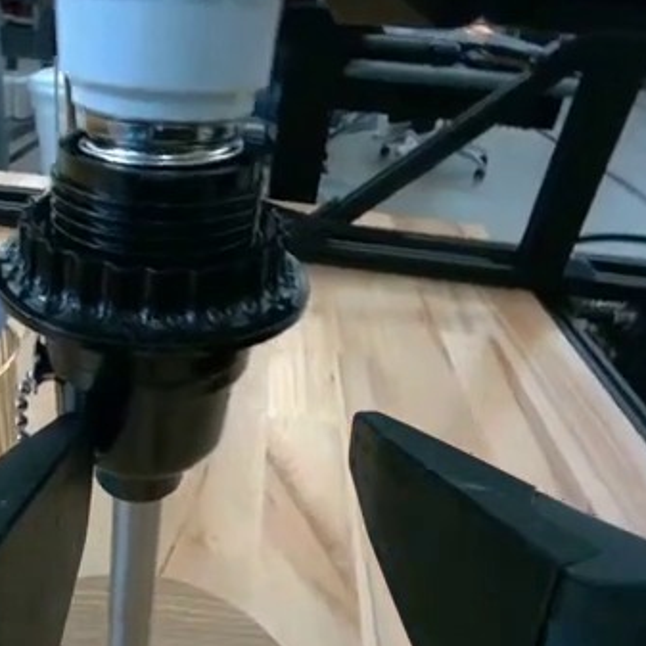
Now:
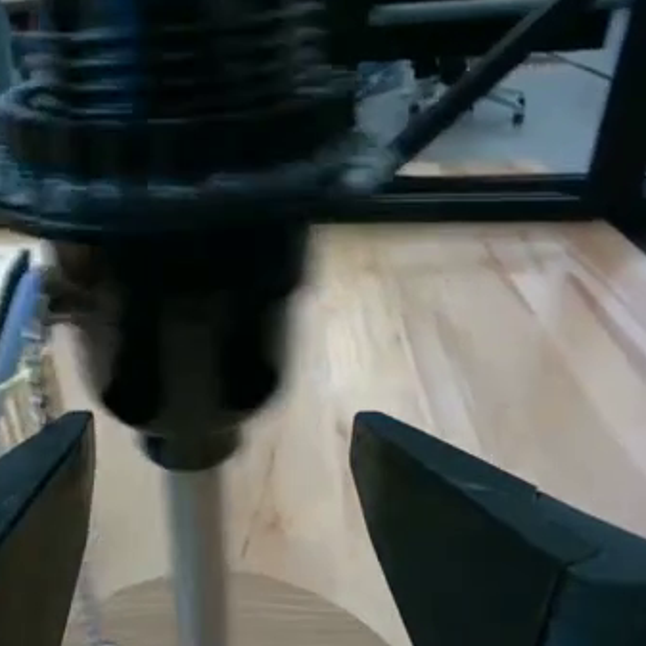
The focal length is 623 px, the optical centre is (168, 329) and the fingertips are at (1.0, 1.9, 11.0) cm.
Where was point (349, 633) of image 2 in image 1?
[251, 637]
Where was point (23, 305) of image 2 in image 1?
out of view
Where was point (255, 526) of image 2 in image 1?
[181, 537]
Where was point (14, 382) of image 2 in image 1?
out of view
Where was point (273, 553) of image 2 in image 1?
[194, 563]
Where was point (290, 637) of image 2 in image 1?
[197, 637]
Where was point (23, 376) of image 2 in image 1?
out of view
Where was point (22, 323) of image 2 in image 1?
out of view
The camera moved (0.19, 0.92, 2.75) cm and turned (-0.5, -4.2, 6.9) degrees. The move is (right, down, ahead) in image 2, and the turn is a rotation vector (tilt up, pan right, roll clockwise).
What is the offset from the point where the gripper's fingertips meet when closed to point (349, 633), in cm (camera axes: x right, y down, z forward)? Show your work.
Match in image 1: (251, 637)
Lens distortion: small
Corrected for the turn = (251, 637) rotated by (0.5, 4.2, -6.9) degrees = (334, 620)
Parallax in x = 334 - 349 = -15 px
Pixels from centre = 334 - 168 = 166 px
Depth = (focal length · move right - pixels from centre · move ahead) / parallax = (623 · 0.19 - 166 · 2.75) / (-15) = (118.37 - 456.5) / (-15) = -338.13 / (-15) = 22.5 cm
Right of the camera = (x - centre x) · depth / focal length = (349 - 168) · 22.5 / 623 = 6.5 cm
Down from the camera = (y - centre y) · depth / focal length = (633 - 329) · 22.5 / 623 = 11.0 cm
From the fingertips = (right, down, depth) - fingertips = (6.5, 11.0, 22.5) - (1.0, 1.9, 11.0) = (5.5, 9.1, 11.5) cm
If I closed now, would that point be between the fingertips? no
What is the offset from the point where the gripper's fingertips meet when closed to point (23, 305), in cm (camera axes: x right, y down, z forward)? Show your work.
Match in image 1: out of view, so can't triangulate
Depth by eye ≈ 24.3 cm
Right of the camera = (x - centre x) · depth / focal length = (23 - 168) · 24.3 / 623 = -5.7 cm
Down from the camera = (y - centre y) · depth / focal length = (305 - 329) · 24.3 / 623 = -0.9 cm
From the fingertips = (right, down, depth) - fingertips = (-5.7, -0.9, 24.3) - (1.0, 1.9, 11.0) = (-6.7, -2.8, 13.3) cm
If I closed now, would that point be between the fingertips? no
